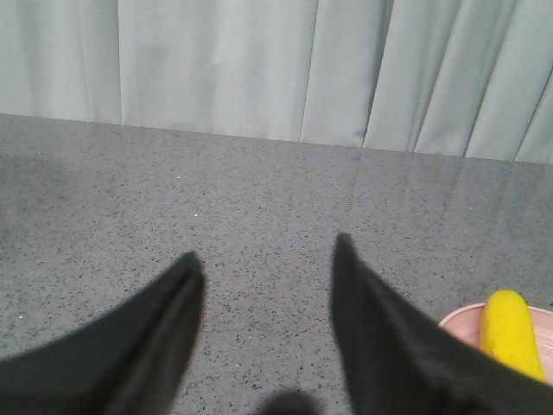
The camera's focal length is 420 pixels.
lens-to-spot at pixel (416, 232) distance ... 53.2 centimetres
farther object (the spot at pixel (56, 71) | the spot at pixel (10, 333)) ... the spot at pixel (56, 71)
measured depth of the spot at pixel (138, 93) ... 72.9 centimetres
